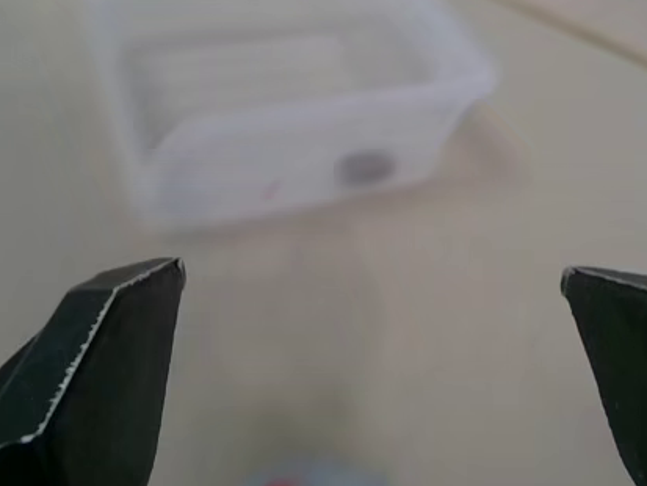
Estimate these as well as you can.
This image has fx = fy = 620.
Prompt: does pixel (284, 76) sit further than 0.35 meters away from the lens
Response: No

